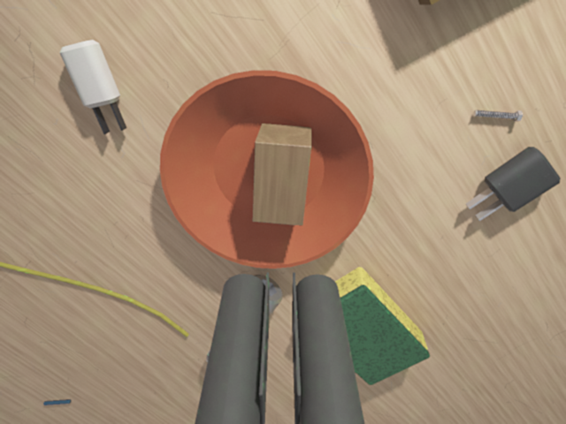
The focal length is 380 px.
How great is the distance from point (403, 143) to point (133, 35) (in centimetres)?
18.7

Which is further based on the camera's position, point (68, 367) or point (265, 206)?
point (68, 367)

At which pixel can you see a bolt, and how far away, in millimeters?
(500, 115), 241 millimeters

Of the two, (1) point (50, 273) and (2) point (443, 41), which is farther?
(1) point (50, 273)

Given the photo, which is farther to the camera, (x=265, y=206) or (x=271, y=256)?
(x=271, y=256)

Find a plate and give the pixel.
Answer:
(225, 166)

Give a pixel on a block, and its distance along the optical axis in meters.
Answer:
(281, 174), 0.225 meters

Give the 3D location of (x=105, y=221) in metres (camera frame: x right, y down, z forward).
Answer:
(-0.141, 0.007, 0.303)

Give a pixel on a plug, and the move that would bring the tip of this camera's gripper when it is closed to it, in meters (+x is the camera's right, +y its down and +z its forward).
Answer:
[93,79], offset (-0.116, -0.107, 0.115)

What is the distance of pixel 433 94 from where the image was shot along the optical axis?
0.242 meters

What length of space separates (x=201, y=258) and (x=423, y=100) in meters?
0.204

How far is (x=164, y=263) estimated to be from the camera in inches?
12.57

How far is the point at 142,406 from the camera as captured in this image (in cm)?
41.5

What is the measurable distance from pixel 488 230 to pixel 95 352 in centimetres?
37.3

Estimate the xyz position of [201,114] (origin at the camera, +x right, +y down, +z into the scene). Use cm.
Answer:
(-5.1, -6.1, 23.9)

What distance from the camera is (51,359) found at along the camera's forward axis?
386 mm

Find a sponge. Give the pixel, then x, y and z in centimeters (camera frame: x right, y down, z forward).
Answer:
(378, 329), at (7.5, 9.4, 30.2)

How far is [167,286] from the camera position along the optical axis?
1.086ft

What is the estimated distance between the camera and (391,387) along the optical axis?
37.6cm

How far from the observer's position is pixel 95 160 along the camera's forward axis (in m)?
0.278

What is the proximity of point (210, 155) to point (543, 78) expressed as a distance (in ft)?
0.710

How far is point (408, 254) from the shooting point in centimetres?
30.1
